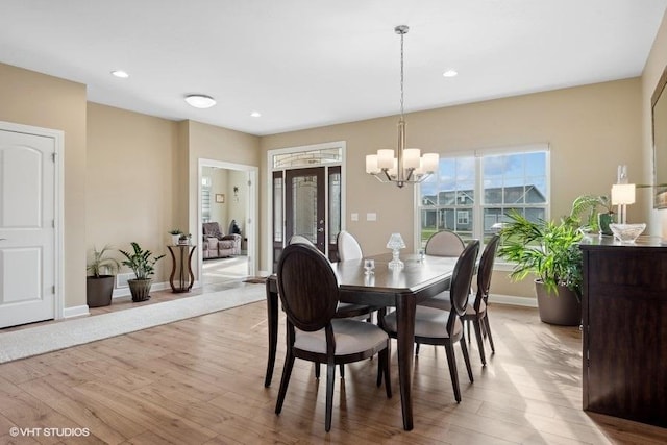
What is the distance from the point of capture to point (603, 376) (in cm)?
220

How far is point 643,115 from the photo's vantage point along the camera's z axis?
416 cm

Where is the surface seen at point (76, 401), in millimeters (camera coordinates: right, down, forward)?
(-1545, 1078, 2396)

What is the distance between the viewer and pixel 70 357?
3.15m

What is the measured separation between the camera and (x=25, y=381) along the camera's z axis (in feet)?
8.81

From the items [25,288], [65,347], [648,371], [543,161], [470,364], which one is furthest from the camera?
[543,161]

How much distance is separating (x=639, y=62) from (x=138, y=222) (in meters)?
6.32

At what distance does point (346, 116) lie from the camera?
5.95 m

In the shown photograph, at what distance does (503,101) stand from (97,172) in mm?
5372

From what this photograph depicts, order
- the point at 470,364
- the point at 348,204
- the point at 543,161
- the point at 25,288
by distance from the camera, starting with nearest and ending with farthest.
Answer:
the point at 470,364, the point at 25,288, the point at 543,161, the point at 348,204

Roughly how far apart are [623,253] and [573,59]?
2542 mm

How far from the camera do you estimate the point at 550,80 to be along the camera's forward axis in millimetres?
4391

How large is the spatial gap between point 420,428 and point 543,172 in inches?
152

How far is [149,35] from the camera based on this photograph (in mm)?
3334

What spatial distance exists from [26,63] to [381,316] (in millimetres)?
4164

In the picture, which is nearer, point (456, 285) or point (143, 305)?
point (456, 285)

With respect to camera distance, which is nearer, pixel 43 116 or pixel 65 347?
pixel 65 347

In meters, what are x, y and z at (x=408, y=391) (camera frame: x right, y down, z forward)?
(0.39, 0.88, 2.07)

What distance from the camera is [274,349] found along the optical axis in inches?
102

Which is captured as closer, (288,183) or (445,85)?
(445,85)

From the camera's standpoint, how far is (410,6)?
9.41ft

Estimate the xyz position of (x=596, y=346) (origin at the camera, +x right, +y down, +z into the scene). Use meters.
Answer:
(1.46, 0.69, 2.21)

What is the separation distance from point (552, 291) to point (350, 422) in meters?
2.90
